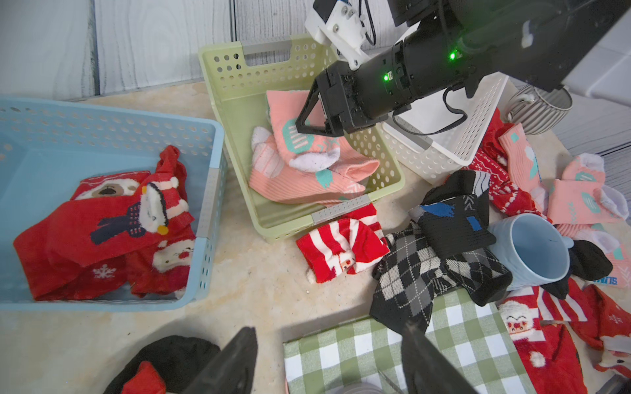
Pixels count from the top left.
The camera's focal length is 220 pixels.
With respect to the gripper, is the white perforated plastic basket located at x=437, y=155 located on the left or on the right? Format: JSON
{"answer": "right"}
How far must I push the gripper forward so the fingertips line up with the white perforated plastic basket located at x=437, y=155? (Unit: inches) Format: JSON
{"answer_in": 11.1}
